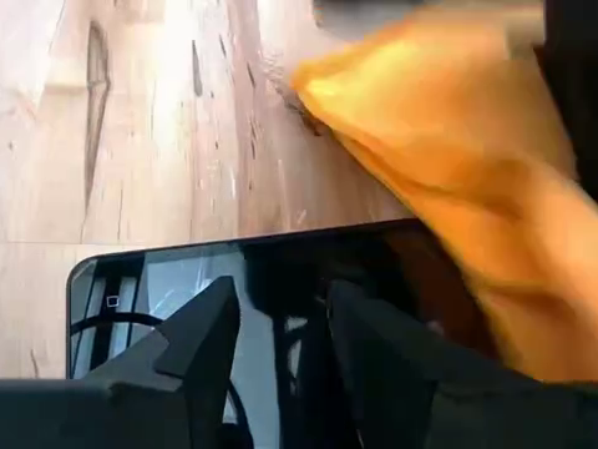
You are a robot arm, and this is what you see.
[INFO] the microfiber cloth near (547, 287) L/R of the fingertips: right
[INFO] required vertical TCP shift to the microfiber cloth, wrist frame (inches; positive means up): 0.3
